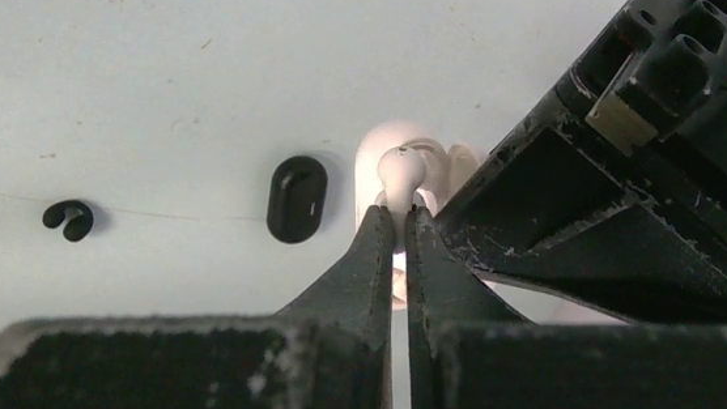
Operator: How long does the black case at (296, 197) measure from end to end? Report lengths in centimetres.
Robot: I'd say 6.4 centimetres.
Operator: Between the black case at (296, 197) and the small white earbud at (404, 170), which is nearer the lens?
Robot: The small white earbud, it seems.
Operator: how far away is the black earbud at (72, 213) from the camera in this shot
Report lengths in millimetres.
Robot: Somewhere near 336 millimetres.
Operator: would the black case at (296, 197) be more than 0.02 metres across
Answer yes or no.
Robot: Yes
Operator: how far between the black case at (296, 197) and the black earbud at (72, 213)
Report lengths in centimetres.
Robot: I get 13.5 centimetres.
